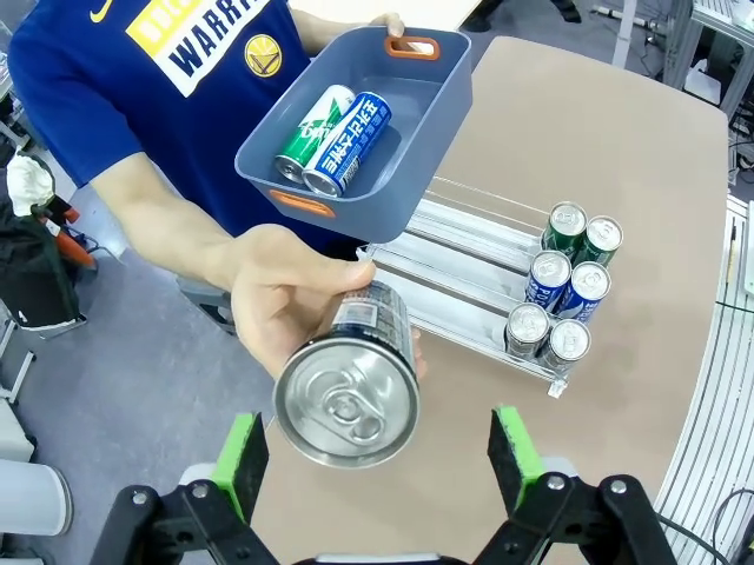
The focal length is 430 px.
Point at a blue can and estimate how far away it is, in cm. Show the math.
Position in the image: (338, 158)
Endpoints: (330, 133), (366, 156)
Size in pixels = √((366 − 330)² + (156 − 133)²) = 43 px
Actual size ≈ 4.9 cm
Depth = focal length × actual size / size in pixels = 430 × 4.9 / 43 = 49.0 cm
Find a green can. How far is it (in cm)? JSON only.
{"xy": [333, 102], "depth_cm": 48.7}
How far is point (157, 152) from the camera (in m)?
0.495
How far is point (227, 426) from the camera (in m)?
1.555
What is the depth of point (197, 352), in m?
1.711
